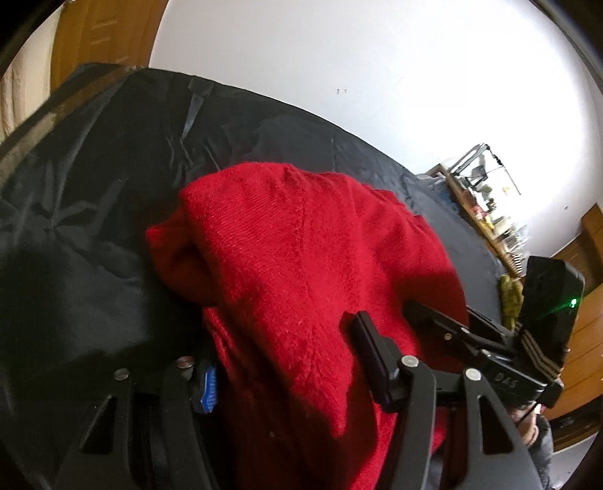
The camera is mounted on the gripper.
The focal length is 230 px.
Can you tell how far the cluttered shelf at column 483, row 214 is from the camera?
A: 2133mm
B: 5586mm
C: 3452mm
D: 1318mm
D
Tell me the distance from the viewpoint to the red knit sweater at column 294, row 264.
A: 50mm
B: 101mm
B
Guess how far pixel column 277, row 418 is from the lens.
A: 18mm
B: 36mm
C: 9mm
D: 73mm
D
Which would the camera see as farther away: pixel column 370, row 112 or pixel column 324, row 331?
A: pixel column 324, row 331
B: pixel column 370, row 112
B
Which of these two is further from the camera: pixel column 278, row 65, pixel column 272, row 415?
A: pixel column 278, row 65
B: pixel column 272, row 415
A
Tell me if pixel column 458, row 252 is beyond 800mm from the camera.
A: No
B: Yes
A
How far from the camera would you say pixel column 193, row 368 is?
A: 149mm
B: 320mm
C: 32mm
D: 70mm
D
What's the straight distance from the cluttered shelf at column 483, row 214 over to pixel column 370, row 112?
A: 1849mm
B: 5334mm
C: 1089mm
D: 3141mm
C
